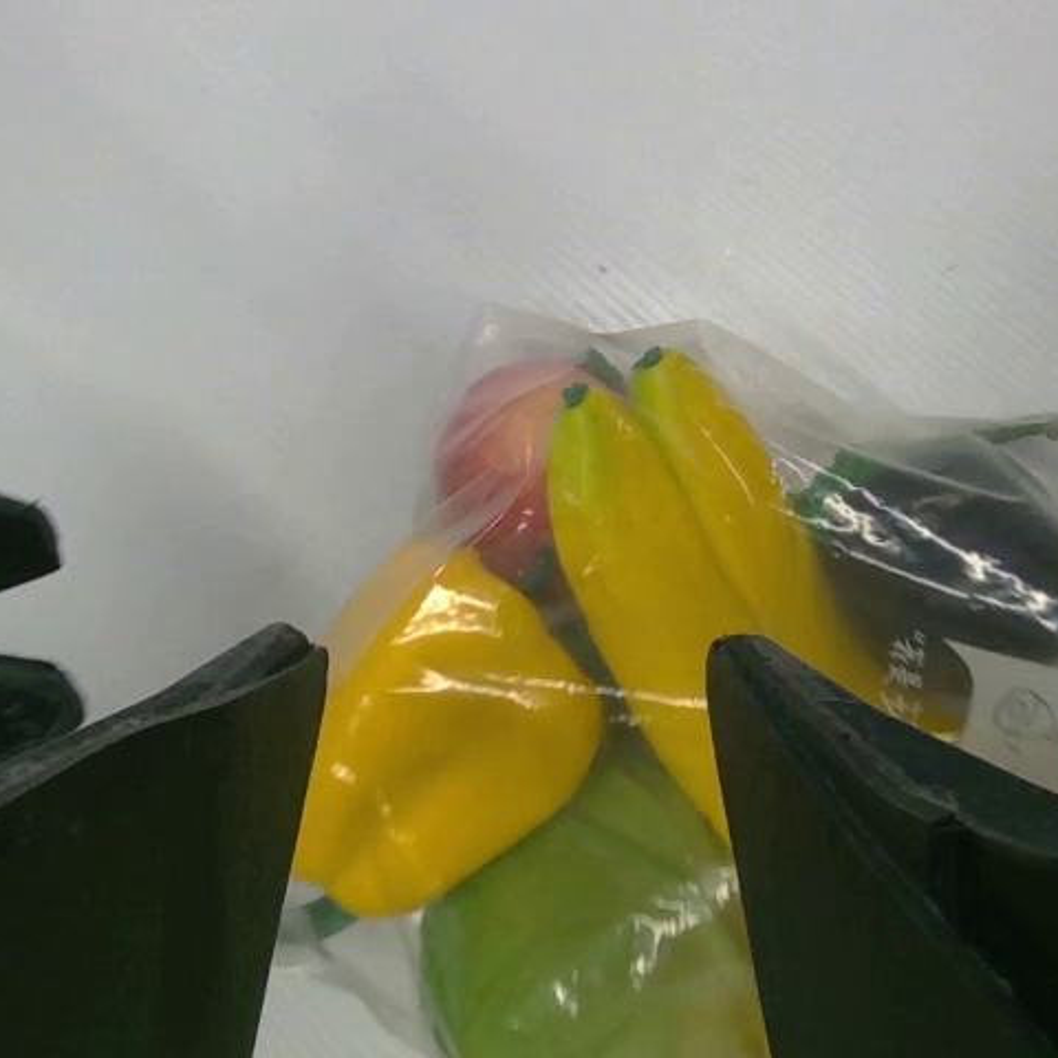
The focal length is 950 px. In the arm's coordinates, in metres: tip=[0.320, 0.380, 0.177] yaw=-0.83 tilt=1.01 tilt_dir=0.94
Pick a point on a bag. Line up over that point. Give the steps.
Bag: at (1045, 578)
Where the gripper would land: (622, 636)
Error right in the image ≈ 0.102 m
Error up in the image ≈ 0.015 m
Image right, in the arm's axes = (cos(yaw), sin(yaw)) = (cos(-0.83), sin(-0.83)) = (0.675, -0.738)
Image up, in the arm's axes = (-sin(yaw), cos(yaw)) = (0.738, 0.675)
Move = error right × image right + error up × image up = 0.102 × (0.675, -0.738) + 0.015 × (0.738, 0.675) = (0.080, -0.065) m
Goal = tip + move = (0.320, 0.380) + (0.080, -0.065) = (0.400, 0.315) m
Distance to move = √(0.080² + (-0.065)²) = 0.103 m
Lined up to begin with (within 0.02 m)? 0.103 ≥ 0.02, so no
